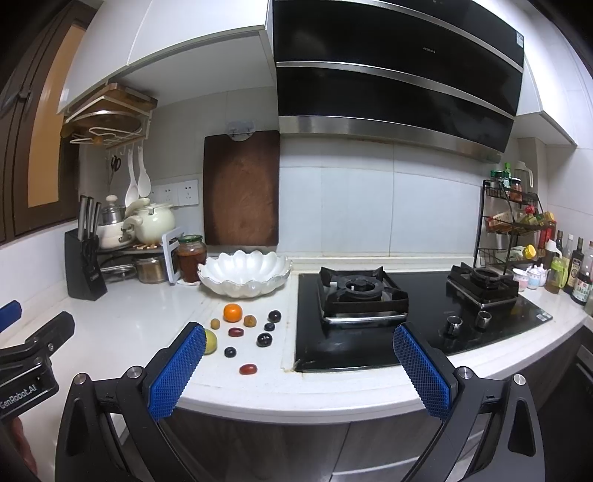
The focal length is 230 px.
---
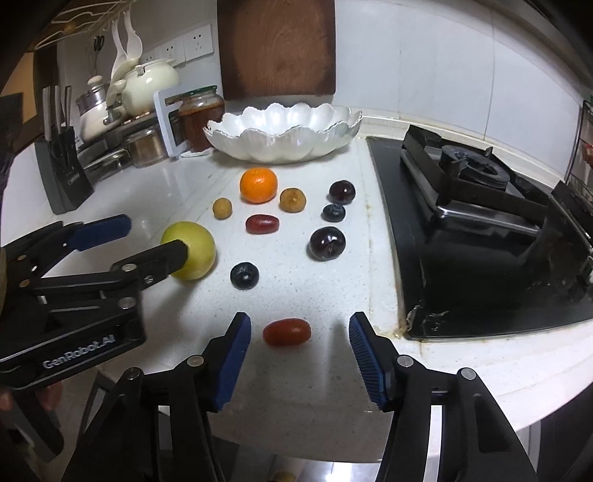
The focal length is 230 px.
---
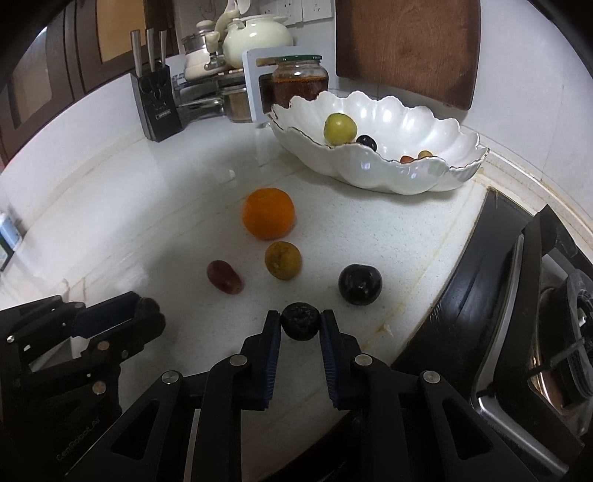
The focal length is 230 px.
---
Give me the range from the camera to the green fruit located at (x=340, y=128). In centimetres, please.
26.8 cm
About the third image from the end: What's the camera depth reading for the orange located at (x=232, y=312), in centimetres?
48.1 cm
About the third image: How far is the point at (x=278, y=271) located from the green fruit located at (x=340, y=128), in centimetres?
22.3 cm
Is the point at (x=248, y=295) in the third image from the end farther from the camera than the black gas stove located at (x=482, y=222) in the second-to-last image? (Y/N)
Y
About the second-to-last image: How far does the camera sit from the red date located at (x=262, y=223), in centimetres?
21.0 cm
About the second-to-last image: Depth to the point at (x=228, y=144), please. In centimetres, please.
29.3 cm
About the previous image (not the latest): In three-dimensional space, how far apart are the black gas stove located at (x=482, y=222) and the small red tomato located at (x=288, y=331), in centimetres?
25.4 cm
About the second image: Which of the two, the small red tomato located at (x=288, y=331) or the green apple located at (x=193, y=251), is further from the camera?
The green apple
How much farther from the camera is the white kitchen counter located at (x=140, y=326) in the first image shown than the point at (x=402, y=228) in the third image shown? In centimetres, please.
23.3 cm
